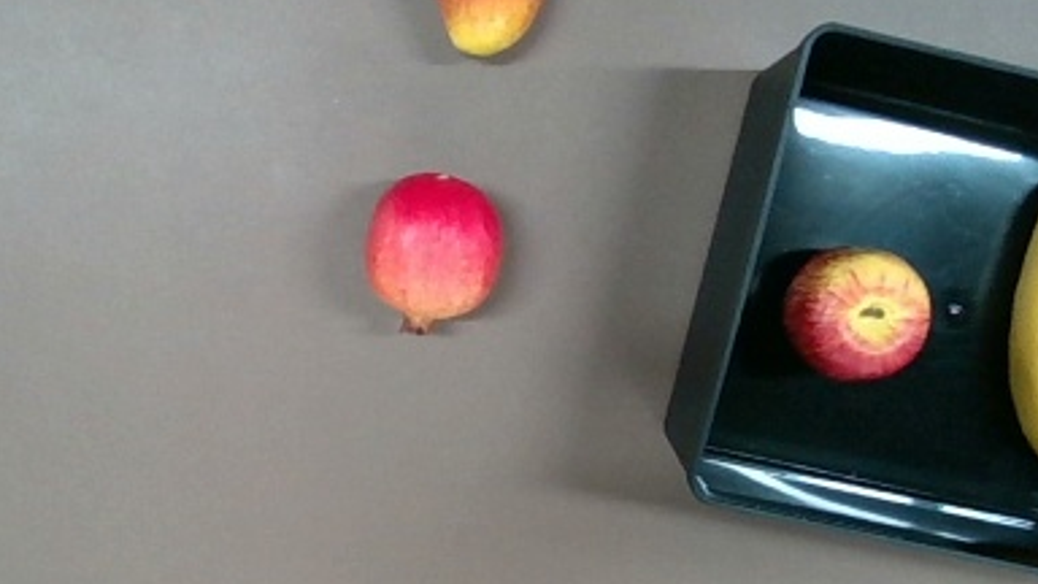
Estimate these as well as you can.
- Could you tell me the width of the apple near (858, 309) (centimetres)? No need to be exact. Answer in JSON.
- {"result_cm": 8}
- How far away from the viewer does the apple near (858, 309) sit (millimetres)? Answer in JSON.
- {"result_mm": 552}
